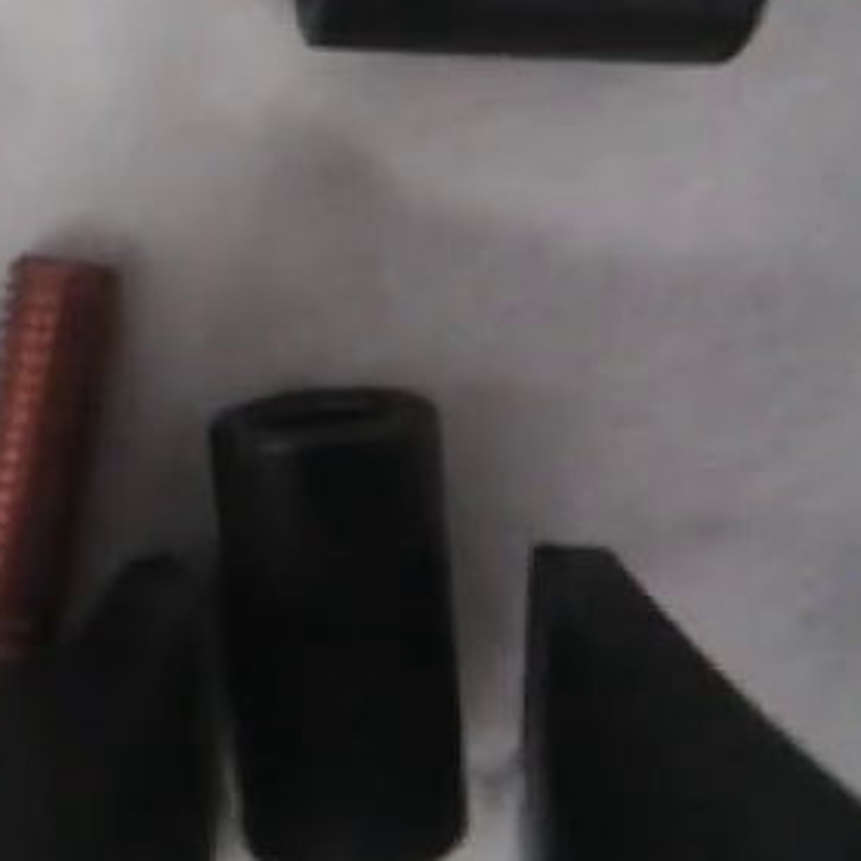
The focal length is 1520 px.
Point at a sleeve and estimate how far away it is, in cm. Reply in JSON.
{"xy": [334, 532], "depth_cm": 10.8}
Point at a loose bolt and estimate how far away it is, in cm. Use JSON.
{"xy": [16, 467], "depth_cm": 11.4}
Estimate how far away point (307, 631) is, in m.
0.108
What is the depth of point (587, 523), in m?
0.133
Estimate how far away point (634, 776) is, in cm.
8.3
